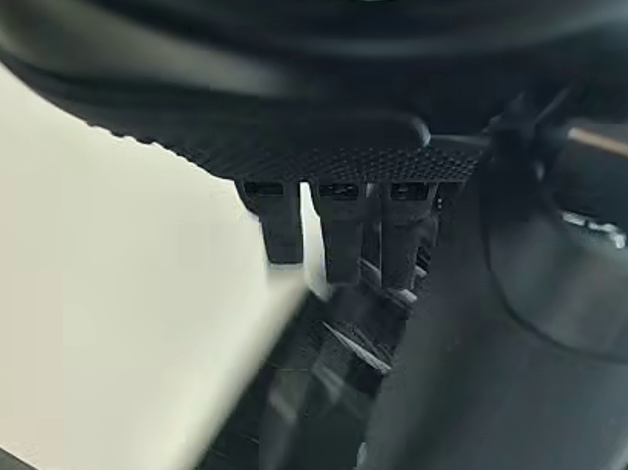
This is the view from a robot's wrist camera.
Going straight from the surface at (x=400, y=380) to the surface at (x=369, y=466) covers 0.025 m.
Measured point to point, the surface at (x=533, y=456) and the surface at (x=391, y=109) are 0.060 m apart.
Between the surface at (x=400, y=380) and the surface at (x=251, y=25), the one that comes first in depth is the surface at (x=251, y=25).
